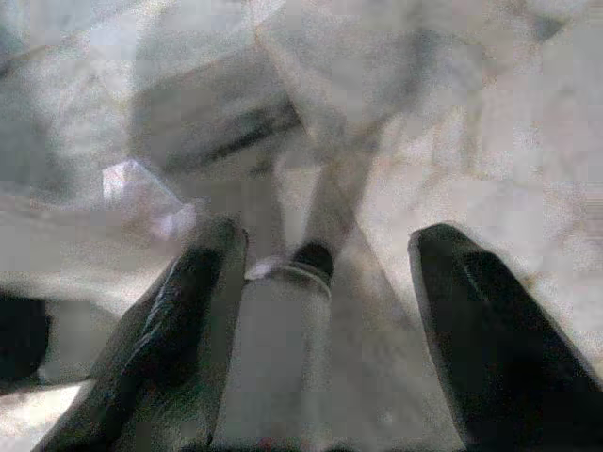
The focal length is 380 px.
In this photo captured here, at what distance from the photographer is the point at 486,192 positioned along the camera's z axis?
63.3 centimetres

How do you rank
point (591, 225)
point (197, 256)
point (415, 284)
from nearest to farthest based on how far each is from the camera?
point (197, 256)
point (415, 284)
point (591, 225)

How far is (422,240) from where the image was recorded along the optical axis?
3.79 inches

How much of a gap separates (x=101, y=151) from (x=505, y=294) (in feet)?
2.408

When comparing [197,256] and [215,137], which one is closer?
[197,256]

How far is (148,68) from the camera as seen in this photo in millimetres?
676

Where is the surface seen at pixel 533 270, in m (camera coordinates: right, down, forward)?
(0.382, 0.081, 0.625)

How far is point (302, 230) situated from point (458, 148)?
0.296m

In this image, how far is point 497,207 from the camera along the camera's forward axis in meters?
0.631

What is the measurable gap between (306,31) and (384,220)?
355 millimetres

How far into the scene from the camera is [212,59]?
667mm

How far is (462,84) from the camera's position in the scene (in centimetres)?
64.3

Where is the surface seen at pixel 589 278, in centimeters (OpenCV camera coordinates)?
(47.2, 9.3, 62.2)

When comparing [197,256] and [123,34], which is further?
[123,34]

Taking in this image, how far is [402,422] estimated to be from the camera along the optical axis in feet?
2.013

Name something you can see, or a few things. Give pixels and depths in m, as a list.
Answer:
- marble floor (452, 122): 0.640 m

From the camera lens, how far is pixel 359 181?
0.640 meters

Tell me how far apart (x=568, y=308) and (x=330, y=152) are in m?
0.470
